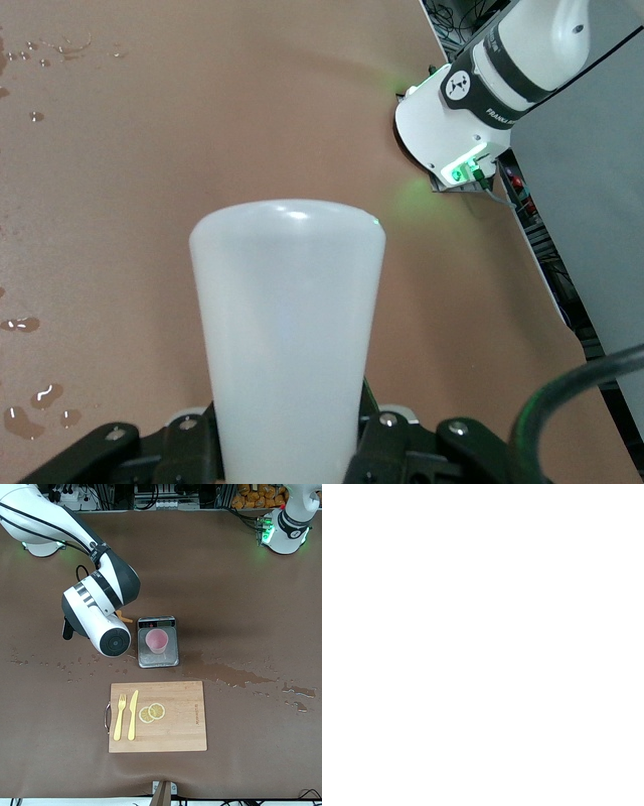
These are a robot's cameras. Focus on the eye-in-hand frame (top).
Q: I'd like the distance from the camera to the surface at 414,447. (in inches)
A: 4.2 in.
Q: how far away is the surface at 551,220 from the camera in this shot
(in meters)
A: 1.226 m.
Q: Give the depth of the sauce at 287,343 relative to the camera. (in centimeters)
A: 12.1 cm.
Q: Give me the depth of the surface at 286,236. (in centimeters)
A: 11.9 cm.
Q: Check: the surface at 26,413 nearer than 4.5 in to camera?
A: No.
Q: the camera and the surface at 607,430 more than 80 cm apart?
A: No.
